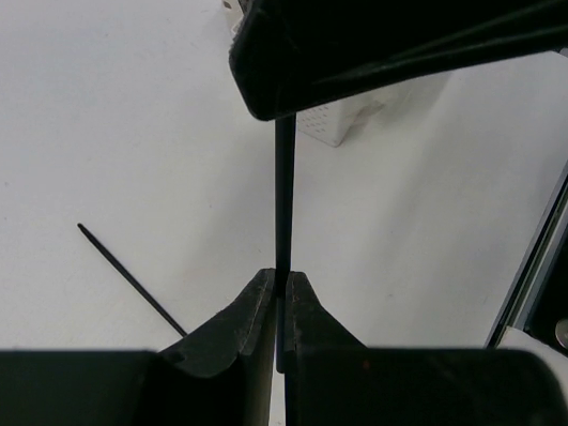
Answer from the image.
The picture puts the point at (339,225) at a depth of 408 mm.
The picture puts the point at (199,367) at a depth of 65 mm.
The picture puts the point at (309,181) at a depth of 429 mm.
